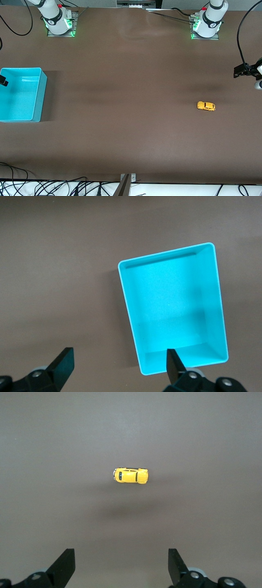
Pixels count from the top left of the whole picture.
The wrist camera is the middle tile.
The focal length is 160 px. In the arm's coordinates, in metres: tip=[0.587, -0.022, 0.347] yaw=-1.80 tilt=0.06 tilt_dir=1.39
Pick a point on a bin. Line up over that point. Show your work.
Bin: pixel (172, 306)
Where the gripper would land: (133, 300)
Gap right in the picture ≈ 0.123 m
Gap up in the picture ≈ -0.022 m
Picture right, in the arm's axes = (cos(yaw), sin(yaw)) = (cos(-1.80), sin(-1.80)) = (-0.227, -0.974)
Picture up, in the arm's axes = (-sin(yaw), cos(yaw)) = (0.974, -0.227)
Move = gap right * picture right + gap up * picture up = 0.123 * (-0.227, -0.974) + (-0.022) * (0.974, -0.227) = (-0.049, -0.115) m
Target = tip + move = (0.587, -0.022) + (-0.049, -0.115) = (0.538, -0.137) m
Length of the move = sqrt((-0.049)^2 + (-0.115)^2) = 0.125 m
Lined up to begin with (within 0.02 m)? 0.125 >= 0.02, so no
